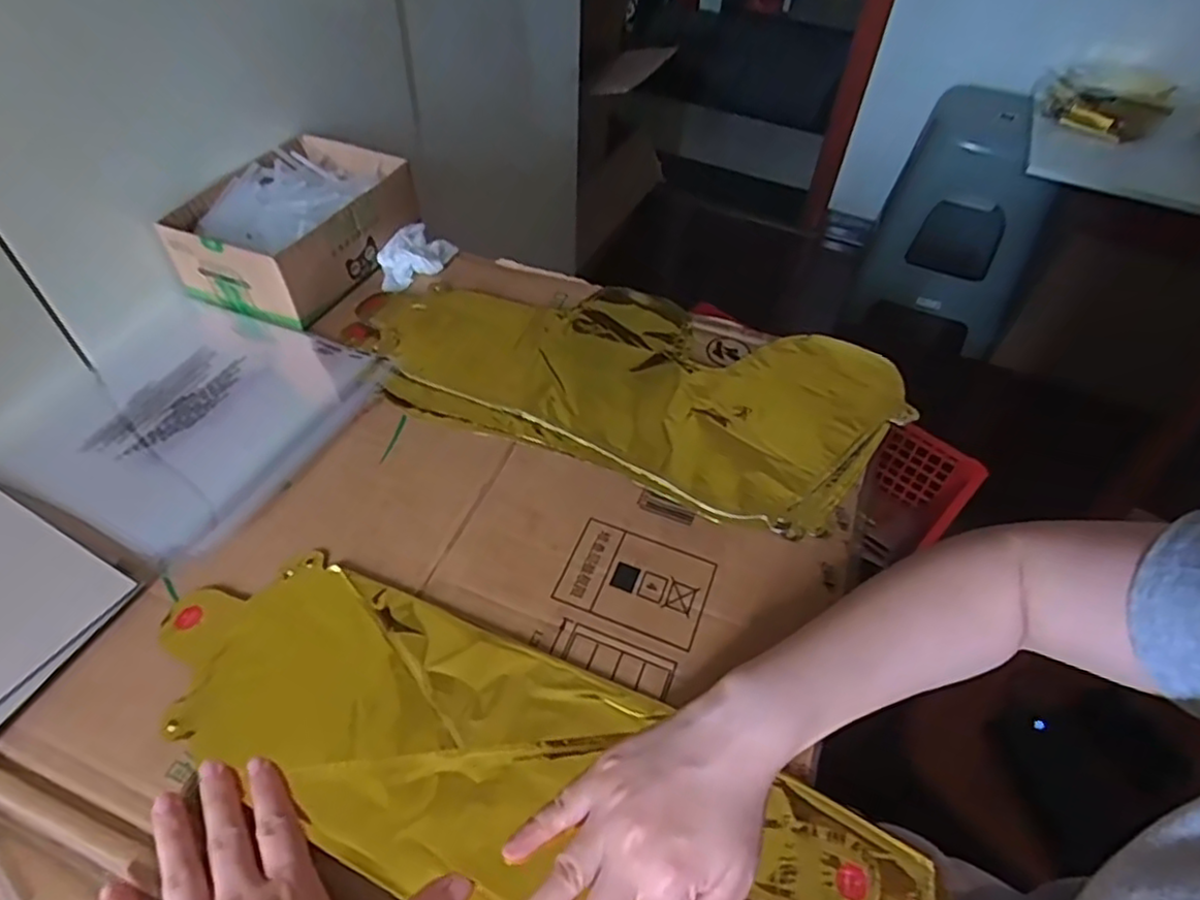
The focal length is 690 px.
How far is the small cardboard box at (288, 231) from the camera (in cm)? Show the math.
Endpoints: (197, 298), (402, 158)
Real span ≈ 22.5 cm
Apparent span = √((402 - 197)² + (298 - 158)²) = 248 px
Distance = focal length × real span / apparent span = 690 × 22.5 / 248 = 62.6 cm
